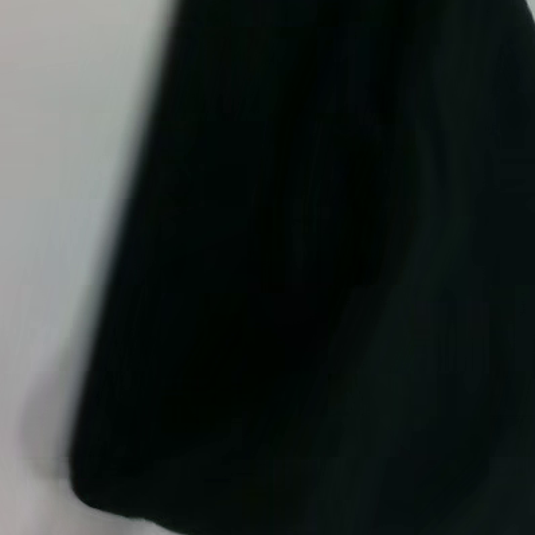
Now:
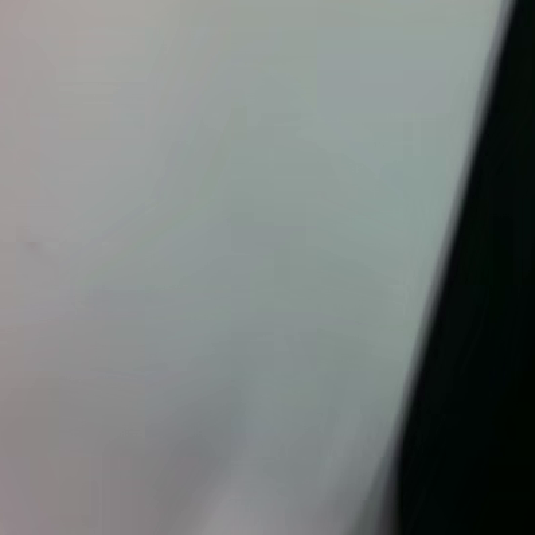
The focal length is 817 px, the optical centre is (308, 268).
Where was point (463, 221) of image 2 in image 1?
[176, 24]
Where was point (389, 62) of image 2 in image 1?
out of view
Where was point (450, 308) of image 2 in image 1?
[163, 122]
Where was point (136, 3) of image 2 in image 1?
out of view
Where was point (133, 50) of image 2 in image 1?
out of view
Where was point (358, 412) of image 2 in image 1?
[38, 231]
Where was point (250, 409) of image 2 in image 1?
out of view
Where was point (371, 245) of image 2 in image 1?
[45, 36]
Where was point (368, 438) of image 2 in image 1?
[56, 262]
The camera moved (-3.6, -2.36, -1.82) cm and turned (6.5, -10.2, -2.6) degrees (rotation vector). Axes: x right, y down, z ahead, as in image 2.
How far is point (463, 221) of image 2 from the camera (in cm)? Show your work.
Same point in image 1: (176, 24)
Lens distortion: small
Corrected for the turn = (176, 24) rotated by (-6.5, 10.2, 2.6) degrees = (333, 122)
Disparity in x = 333 - 463 = -130 px
Pixels from centre = 333 - 308 = 25 px
Depth = (focal length · move right - pixels from centre · move ahead) / disparity = (817 · (-3.6) - 25 · (-1.82)) / (-130) = (-2941.2 - (-45.5)) / (-130) = -2895.7 / (-130) = 22.3 cm
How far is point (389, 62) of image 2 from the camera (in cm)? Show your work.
Same point in image 1: out of view, so can't triangulate
Depth ≈ 20.4 cm
